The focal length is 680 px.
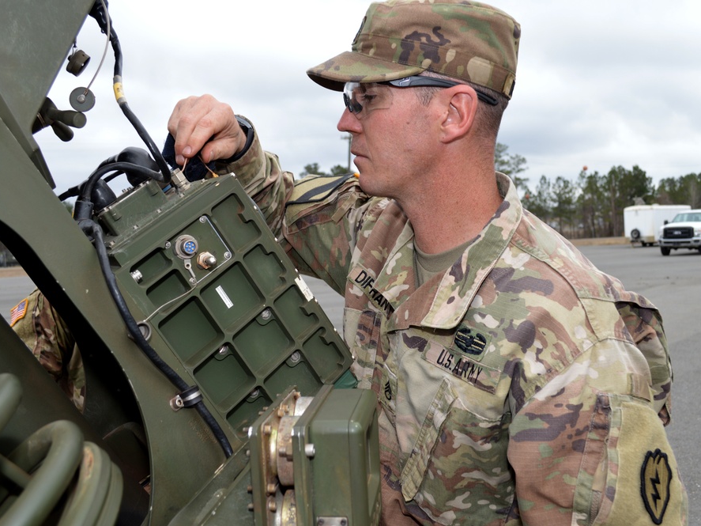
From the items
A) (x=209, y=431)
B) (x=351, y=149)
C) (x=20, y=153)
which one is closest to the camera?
(x=20, y=153)

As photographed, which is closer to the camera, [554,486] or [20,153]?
[20,153]

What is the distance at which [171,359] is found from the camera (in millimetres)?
1603

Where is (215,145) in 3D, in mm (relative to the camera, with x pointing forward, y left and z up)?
(2381, 473, 413)

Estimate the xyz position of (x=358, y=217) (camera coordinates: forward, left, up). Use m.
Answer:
(2.81, -0.03, 0.19)

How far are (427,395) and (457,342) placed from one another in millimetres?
185

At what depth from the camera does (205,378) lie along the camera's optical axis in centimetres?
176

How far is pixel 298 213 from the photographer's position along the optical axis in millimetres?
2788

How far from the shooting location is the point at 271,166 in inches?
109

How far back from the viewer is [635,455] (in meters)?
1.71

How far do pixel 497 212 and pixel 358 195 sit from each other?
2.71 feet

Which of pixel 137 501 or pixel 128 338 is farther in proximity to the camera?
pixel 137 501

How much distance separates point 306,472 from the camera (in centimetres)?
122

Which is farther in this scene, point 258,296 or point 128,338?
point 258,296

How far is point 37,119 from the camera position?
168cm

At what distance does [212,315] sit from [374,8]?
1.22m

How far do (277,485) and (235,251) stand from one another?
0.72 meters

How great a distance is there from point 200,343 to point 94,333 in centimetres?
31

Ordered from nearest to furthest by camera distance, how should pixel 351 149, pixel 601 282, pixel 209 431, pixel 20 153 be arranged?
1. pixel 20 153
2. pixel 209 431
3. pixel 601 282
4. pixel 351 149

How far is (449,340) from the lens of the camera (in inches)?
81.7

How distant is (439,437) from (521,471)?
28 centimetres

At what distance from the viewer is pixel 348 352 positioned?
207 centimetres

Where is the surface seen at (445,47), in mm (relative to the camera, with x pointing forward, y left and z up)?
(2184, -307, 696)
